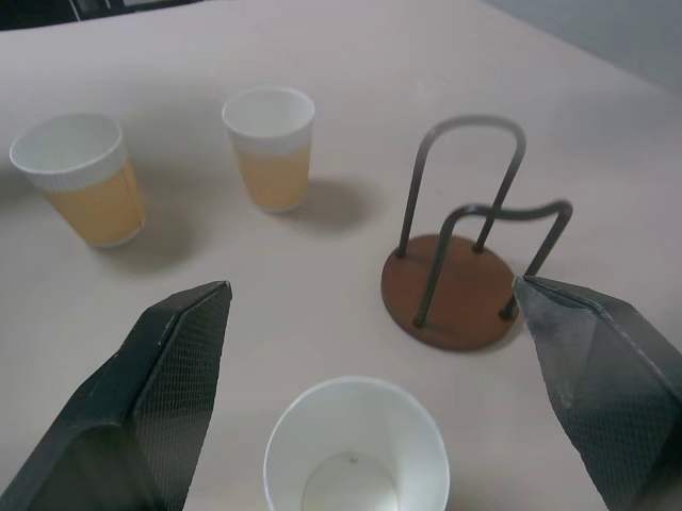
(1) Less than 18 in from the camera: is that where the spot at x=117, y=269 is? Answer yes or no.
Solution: yes
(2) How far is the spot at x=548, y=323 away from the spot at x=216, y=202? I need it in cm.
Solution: approx. 33.4 cm
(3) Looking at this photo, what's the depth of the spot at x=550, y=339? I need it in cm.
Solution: approx. 8.7 cm
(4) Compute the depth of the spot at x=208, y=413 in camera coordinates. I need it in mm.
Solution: approx. 83 mm
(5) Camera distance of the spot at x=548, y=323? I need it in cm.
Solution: approx. 8.8 cm
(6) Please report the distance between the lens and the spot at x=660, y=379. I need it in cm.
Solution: approx. 6.1 cm
